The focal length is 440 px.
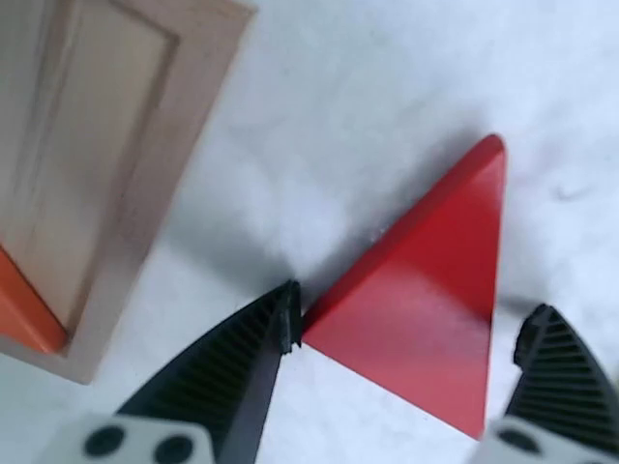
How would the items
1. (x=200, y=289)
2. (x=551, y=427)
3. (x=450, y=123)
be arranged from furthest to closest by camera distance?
(x=200, y=289) → (x=450, y=123) → (x=551, y=427)

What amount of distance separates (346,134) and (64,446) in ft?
0.276

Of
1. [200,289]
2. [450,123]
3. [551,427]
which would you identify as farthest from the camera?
[200,289]

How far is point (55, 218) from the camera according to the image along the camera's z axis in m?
0.125

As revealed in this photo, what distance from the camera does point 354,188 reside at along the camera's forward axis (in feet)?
0.375

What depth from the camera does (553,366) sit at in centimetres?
9.1

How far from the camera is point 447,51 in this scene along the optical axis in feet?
0.312

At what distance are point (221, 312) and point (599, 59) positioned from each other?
11.9cm

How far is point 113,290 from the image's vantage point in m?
0.137

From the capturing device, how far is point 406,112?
103 millimetres

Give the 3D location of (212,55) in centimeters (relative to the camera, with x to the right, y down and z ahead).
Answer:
(-2.0, -3.8, 9.8)

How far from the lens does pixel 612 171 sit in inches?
4.10

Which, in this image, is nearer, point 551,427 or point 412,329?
point 551,427

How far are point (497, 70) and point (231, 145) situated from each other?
0.063 m

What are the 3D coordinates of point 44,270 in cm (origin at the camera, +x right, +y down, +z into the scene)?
(-7.9, 1.4, 13.5)

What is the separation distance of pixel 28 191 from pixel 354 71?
3.66 inches

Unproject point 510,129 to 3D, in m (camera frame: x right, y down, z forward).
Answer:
(0.048, -0.022, 0.102)

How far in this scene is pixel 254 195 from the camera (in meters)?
0.117

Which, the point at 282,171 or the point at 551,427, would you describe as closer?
the point at 551,427

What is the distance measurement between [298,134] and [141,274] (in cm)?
6.6

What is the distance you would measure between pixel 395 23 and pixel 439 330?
0.080 meters

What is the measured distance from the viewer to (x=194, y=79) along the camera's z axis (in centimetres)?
10.2
